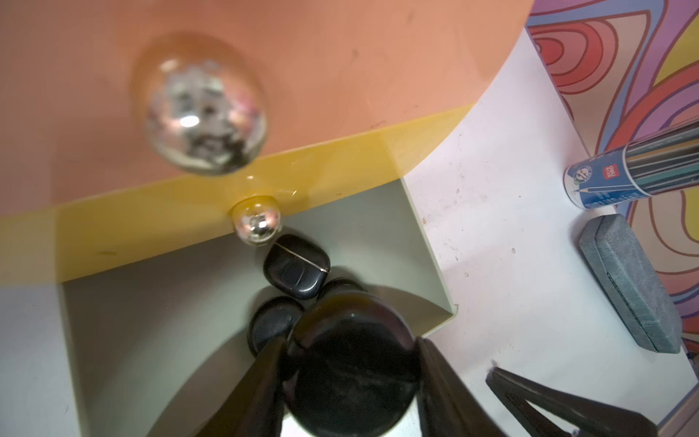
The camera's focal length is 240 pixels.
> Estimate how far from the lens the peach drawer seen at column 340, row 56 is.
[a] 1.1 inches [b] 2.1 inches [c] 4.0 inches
b
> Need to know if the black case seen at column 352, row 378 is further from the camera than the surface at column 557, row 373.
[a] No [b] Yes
a
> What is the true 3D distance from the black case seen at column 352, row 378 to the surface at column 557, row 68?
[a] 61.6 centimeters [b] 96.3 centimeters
a
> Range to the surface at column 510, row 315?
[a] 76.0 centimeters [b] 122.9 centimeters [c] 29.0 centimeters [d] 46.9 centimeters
c
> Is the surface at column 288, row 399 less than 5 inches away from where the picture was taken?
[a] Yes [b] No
a
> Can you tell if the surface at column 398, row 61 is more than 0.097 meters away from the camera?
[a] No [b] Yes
a
